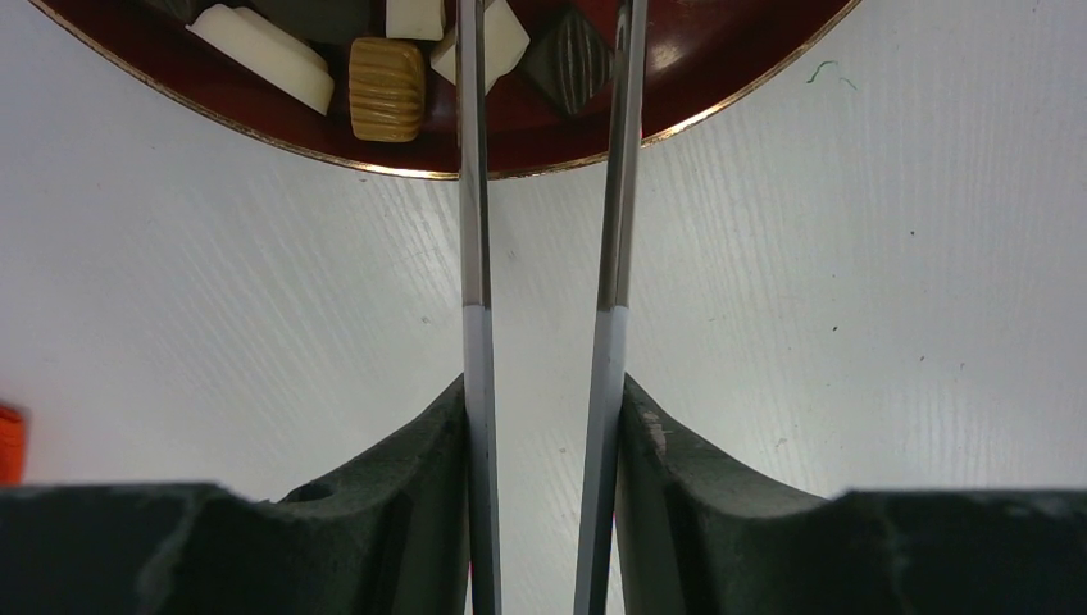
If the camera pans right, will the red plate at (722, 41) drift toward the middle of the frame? yes
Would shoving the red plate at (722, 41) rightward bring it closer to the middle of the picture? no
